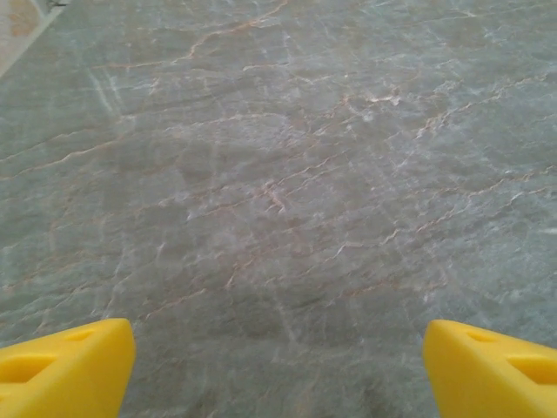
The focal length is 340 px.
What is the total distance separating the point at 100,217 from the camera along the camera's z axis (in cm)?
18.3

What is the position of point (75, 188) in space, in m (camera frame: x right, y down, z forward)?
(-0.114, -0.012, 0.196)

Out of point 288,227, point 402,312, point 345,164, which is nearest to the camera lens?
point 402,312

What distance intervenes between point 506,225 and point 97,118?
0.25 metres

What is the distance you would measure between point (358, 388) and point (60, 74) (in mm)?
299

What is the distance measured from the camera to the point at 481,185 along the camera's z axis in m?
0.18

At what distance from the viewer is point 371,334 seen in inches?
5.50

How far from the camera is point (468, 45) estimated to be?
257 mm

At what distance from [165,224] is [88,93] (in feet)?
0.47

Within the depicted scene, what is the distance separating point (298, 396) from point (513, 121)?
201 mm

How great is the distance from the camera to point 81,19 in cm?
31.9

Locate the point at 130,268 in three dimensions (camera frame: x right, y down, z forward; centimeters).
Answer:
(-6.9, 2.8, 16.4)

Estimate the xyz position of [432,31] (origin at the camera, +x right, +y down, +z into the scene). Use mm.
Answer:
(126, -142, 271)

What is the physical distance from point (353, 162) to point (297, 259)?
70 millimetres

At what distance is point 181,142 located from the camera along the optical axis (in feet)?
0.70

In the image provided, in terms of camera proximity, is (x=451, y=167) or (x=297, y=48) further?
(x=297, y=48)

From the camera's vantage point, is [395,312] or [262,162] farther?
[262,162]

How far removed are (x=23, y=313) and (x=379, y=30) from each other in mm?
302

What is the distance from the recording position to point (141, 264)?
0.17 m

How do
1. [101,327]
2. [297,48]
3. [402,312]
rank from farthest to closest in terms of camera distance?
[297,48], [402,312], [101,327]

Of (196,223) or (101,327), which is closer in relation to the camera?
(101,327)

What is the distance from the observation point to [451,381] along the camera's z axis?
0.261ft

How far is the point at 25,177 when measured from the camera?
20.4 cm
